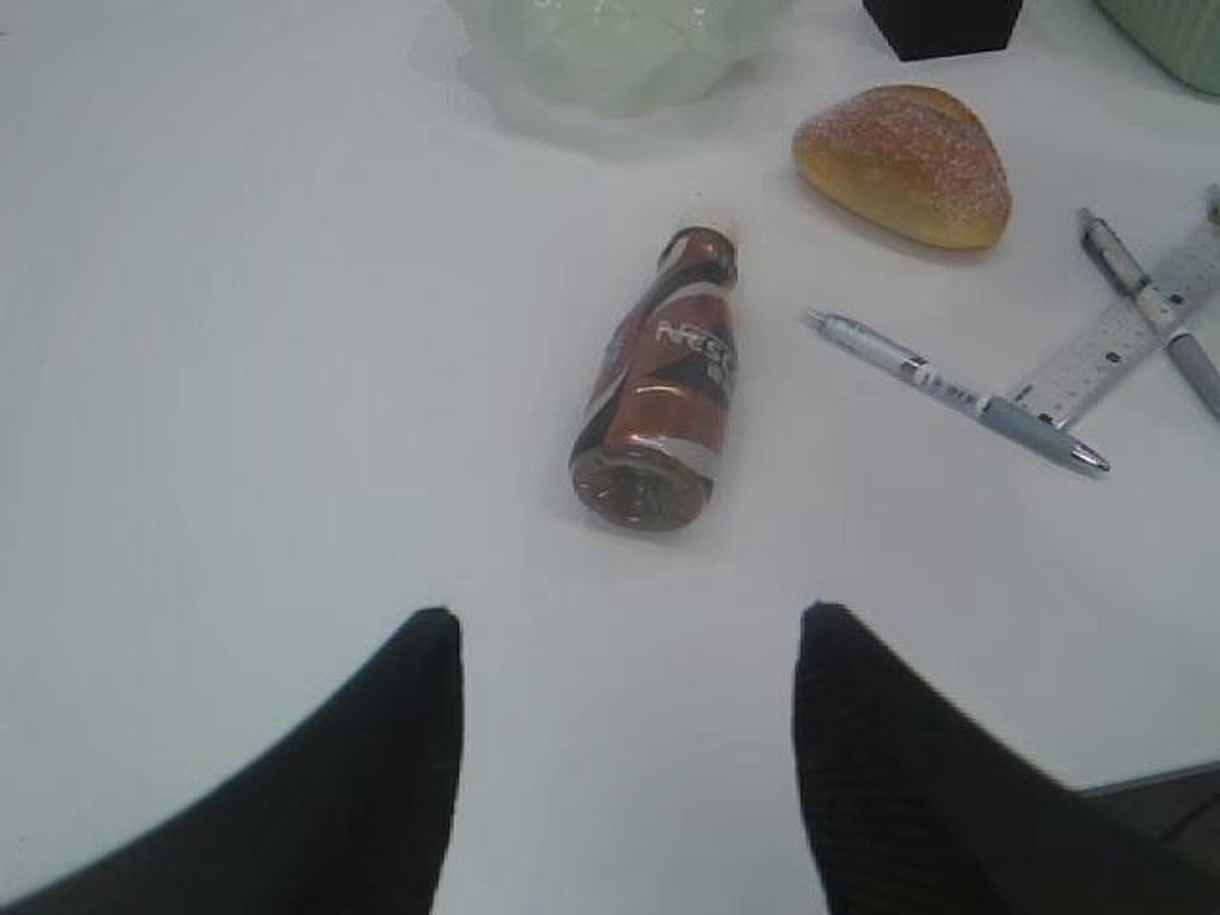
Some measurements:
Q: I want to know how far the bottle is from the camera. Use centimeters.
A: 36.4
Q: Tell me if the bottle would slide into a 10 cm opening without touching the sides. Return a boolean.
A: true
